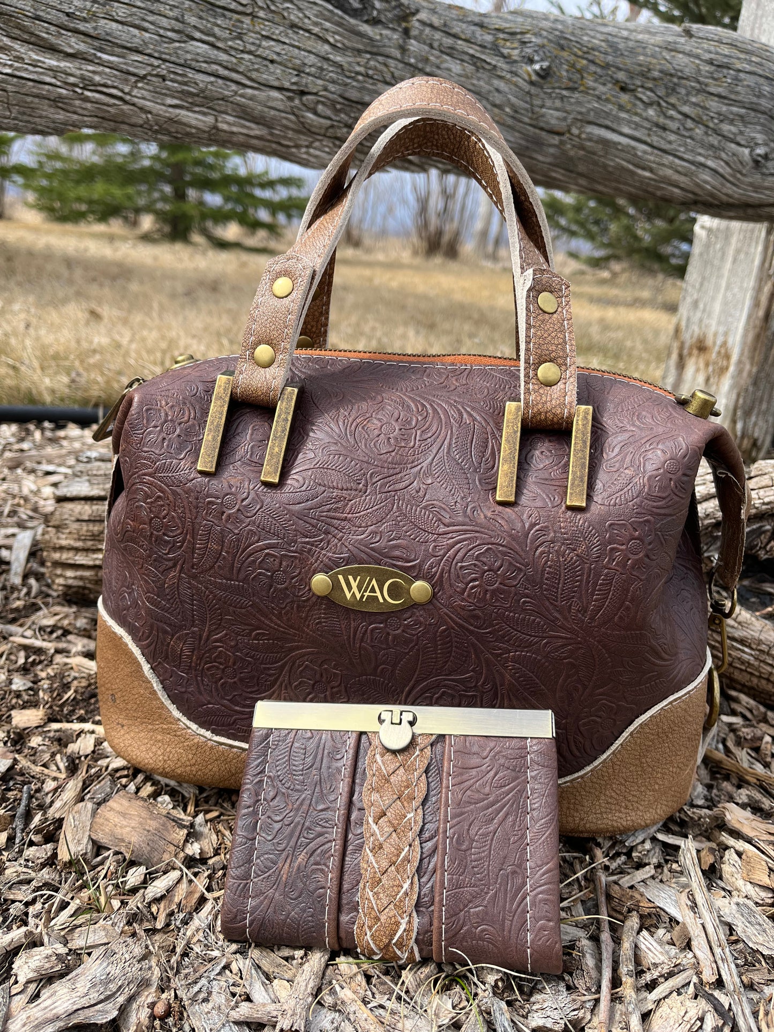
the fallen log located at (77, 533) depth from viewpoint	608 mm.
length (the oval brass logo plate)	55 mm.
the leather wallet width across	140 mm.
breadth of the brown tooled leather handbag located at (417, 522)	293 mm.
